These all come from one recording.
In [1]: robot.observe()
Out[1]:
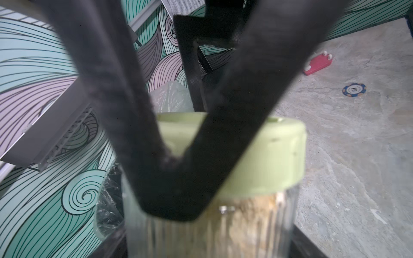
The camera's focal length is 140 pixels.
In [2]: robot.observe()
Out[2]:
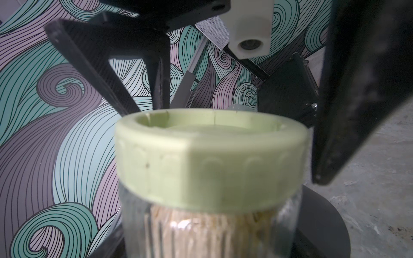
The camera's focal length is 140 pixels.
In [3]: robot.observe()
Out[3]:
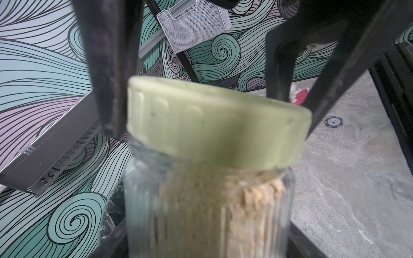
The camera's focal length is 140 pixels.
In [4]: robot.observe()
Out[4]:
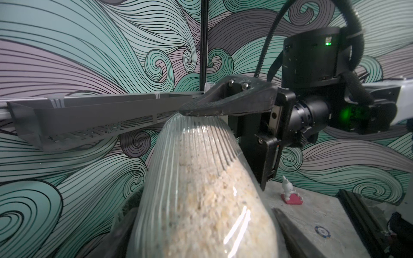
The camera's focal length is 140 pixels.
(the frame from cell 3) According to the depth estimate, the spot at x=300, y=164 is 0.398 m from the camera.
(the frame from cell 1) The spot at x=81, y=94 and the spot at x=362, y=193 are 0.603 m apart.
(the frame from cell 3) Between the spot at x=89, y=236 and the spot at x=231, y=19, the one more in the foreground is the spot at x=89, y=236.
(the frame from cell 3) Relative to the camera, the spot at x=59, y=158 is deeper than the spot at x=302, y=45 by 0.216 m.
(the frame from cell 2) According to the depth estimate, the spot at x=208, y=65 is 0.706 m from the camera.
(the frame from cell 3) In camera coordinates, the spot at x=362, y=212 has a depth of 0.291 m.
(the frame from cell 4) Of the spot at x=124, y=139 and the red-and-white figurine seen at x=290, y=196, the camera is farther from the red-and-white figurine seen at x=290, y=196.
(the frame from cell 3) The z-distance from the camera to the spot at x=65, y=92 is 0.423 m.
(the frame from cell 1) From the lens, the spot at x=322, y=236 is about 0.265 m away.
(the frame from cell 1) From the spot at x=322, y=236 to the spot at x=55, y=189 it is 0.668 m.
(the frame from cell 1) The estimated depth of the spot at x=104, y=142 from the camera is 0.504 m.
